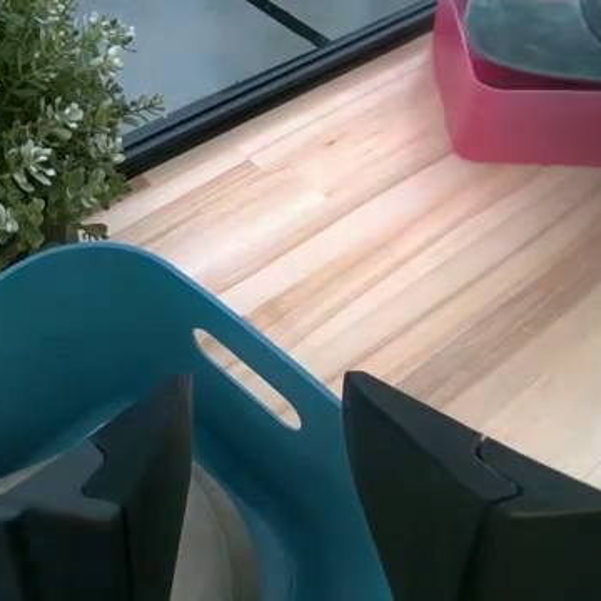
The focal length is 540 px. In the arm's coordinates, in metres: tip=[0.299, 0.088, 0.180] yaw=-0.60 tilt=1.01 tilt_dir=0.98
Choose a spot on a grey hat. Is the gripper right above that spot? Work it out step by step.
Grey hat: pixel (566, 34)
Going straight down, the gripper lands at: (247, 578)
Error right in the image ≈ 0.228 m
Error up in the image ≈ 0.327 m
Image right, in the arm's axes = (cos(yaw), sin(yaw)) = (cos(-0.60), sin(-0.60)) = (0.825, -0.565)
Image up, in the arm's axes = (-sin(yaw), cos(yaw)) = (0.565, 0.825)
Move = error right × image right + error up × image up = 0.228 × (0.825, -0.565) + 0.327 × (0.565, 0.825) = (0.373, 0.141) m
New position = tip + move = (0.299, 0.088) + (0.373, 0.141) = (0.672, 0.229) m
Distance to move = √(0.373² + 0.141²) = 0.399 m
Lined up (within 0.02 m)? 0.399 ≥ 0.02, so no
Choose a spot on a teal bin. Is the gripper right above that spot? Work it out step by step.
Teal bin: pixel (52, 334)
Going straight down, the gripper lands at: (247, 578)
Error right in the image ≈ -0.090 m
Error up in the image ≈ 0.091 m
Image right, in the arm's axes = (cos(yaw), sin(yaw)) = (cos(-0.60), sin(-0.60)) = (0.825, -0.565)
Image up, in the arm's axes = (-sin(yaw), cos(yaw)) = (0.565, 0.825)
Move = error right × image right + error up × image up = -0.090 × (0.825, -0.565) + 0.091 × (0.565, 0.825) = (-0.023, 0.126) m
New position = tip + move = (0.299, 0.088) + (-0.023, 0.126) = (0.276, 0.214) m
Distance to move = √((-0.023)² + 0.126²) = 0.128 m
Lined up (within 0.02 m)? 0.128 ≥ 0.02, so no
